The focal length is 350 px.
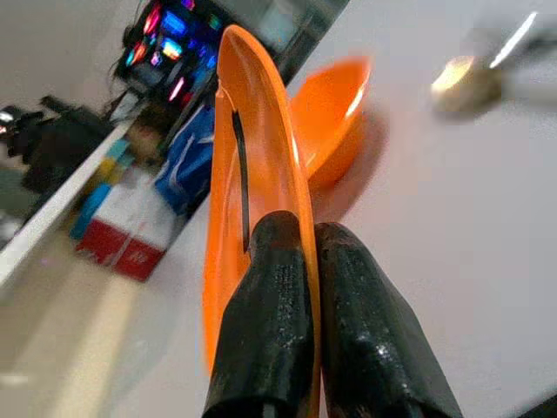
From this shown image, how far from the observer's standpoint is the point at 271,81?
4.03 inches

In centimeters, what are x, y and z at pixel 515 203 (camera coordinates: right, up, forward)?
(12.8, 0.1, 18.7)

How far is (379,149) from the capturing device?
1.041ft

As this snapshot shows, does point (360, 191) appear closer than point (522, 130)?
No

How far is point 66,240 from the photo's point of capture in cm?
95.1

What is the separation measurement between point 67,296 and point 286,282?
0.963 meters

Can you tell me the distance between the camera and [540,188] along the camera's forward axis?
0.593 ft

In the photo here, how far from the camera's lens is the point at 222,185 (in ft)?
0.723

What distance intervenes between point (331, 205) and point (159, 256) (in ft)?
2.411

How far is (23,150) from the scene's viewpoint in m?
1.038

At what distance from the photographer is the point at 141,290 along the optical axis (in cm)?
93.8

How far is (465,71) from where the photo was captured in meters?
0.259

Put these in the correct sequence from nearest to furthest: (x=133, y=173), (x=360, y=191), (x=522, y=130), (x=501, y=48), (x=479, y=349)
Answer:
(x=479, y=349), (x=522, y=130), (x=501, y=48), (x=360, y=191), (x=133, y=173)

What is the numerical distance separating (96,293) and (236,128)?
878 mm

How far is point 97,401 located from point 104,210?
44.8 cm

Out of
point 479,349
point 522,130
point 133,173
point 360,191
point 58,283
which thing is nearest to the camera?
point 479,349

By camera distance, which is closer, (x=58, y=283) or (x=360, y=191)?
(x=360, y=191)

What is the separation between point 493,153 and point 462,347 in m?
0.119

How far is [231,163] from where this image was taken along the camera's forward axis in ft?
0.672

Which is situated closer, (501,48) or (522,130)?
(522,130)

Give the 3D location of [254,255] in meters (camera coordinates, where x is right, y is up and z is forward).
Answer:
(-0.005, -0.011, 0.075)

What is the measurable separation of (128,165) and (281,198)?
1.044m

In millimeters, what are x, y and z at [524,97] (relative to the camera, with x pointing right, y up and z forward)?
(153, 67, 216)
